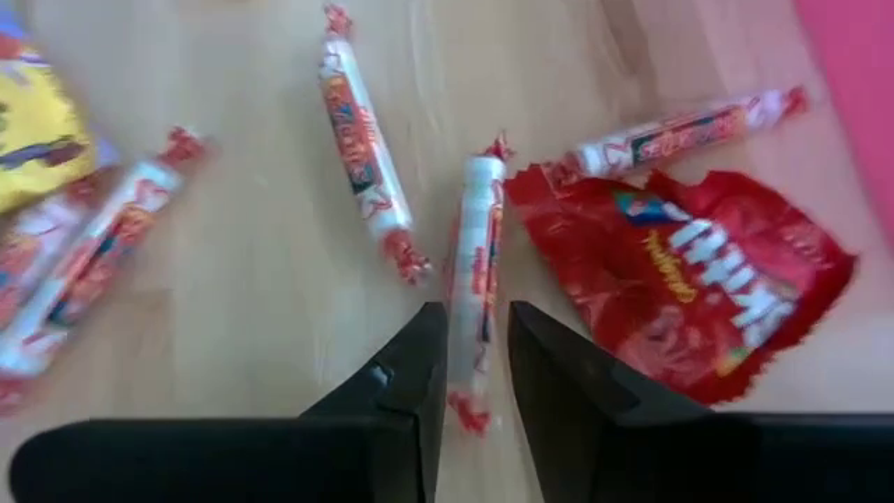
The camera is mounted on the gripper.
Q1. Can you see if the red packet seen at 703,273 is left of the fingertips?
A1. no

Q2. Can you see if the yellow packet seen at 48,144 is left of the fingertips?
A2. yes

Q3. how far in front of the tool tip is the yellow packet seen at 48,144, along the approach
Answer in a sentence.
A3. The axial distance from the jaws to the yellow packet seen at 48,144 is 3.0 cm.

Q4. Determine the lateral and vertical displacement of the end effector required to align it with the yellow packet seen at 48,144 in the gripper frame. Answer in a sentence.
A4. To line the gripper up with the yellow packet seen at 48,144 in its own frame, it should move 12.0 cm to the left and 3.9 cm up.

